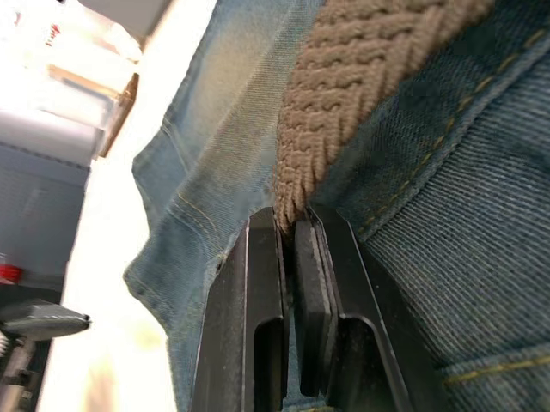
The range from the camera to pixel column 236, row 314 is 6 centimetres.
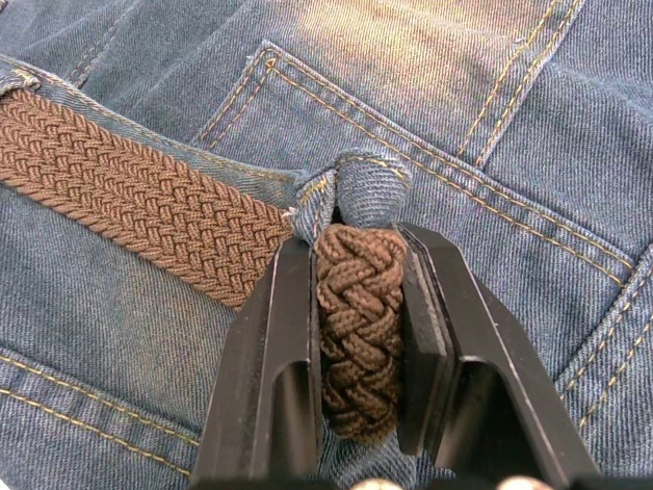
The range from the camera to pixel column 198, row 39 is 14 centimetres.
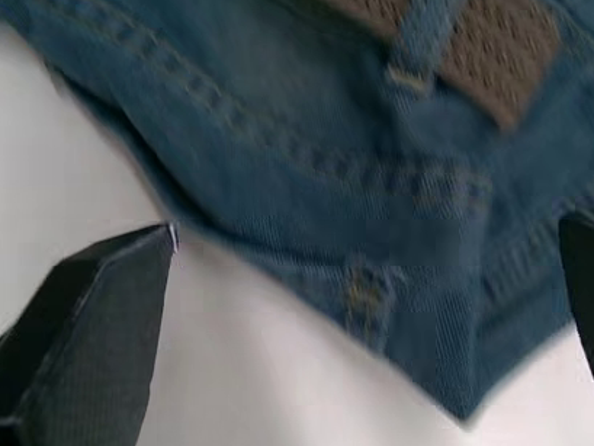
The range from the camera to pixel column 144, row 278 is 9 centimetres.
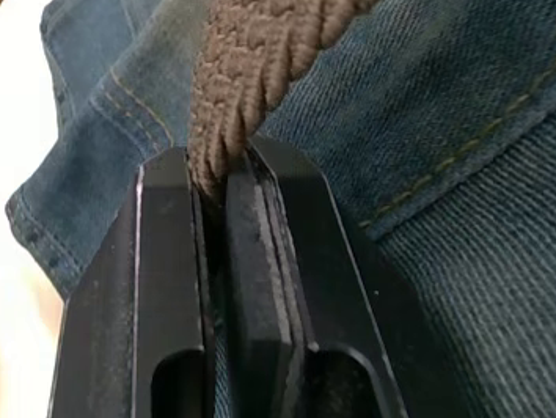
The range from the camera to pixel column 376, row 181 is 10 centimetres.
